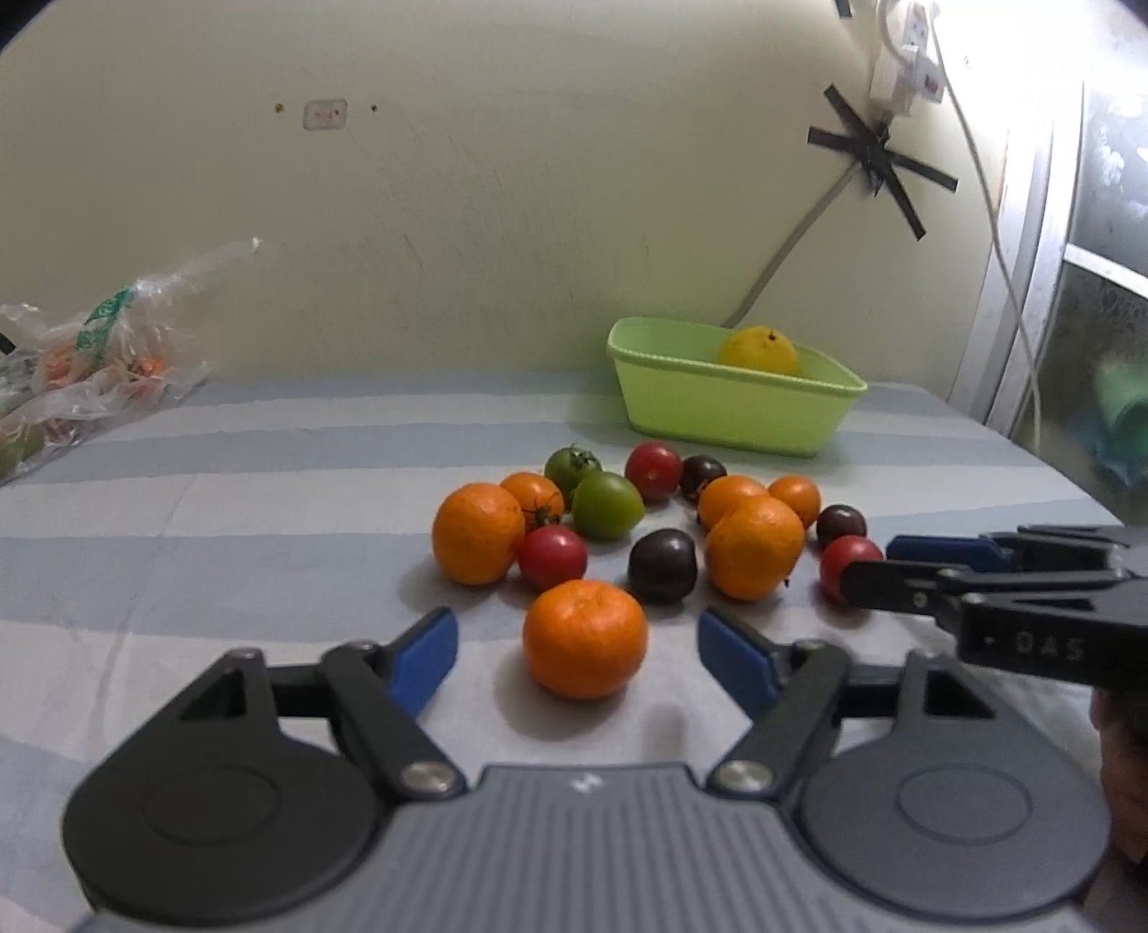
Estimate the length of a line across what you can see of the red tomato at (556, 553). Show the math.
Actual size ~ 2.6 cm
Edge pixels: (519, 566), (585, 544)
Size in the image = sqrt((585 - 519)**2 + (566 - 544)**2) = 70 px
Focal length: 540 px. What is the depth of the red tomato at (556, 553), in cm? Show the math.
Distance from the camera = focal length * actual size / size in the image = 540 * 2.6 / 70 = 20.1 cm
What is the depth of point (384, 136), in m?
0.318
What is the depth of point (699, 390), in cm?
30.9
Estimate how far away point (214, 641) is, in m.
0.154
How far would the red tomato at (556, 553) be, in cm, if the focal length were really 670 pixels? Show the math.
Distance from the camera = focal length * actual size / size in the image = 670 * 2.6 / 70 = 24.9 cm
